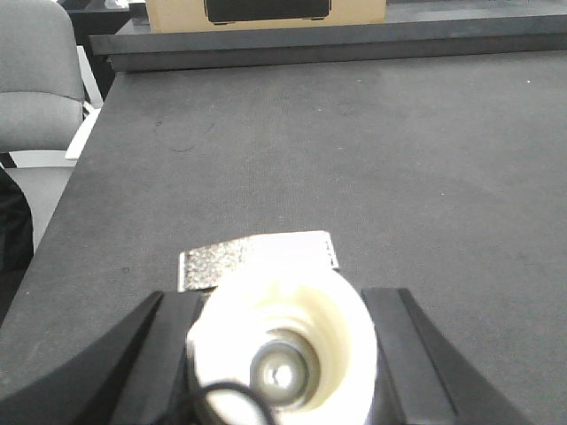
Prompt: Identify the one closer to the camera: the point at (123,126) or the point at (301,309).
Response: I'd say the point at (301,309).

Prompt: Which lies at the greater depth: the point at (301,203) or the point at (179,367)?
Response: The point at (301,203) sits farther back.

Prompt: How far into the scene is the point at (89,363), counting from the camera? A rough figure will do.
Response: Somewhere near 85 millimeters.

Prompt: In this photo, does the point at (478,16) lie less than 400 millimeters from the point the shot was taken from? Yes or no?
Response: No

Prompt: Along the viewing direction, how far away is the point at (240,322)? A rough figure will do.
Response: That's 103 millimeters.

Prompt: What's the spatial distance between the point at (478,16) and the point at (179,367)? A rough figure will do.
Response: They're about 1012 millimeters apart.

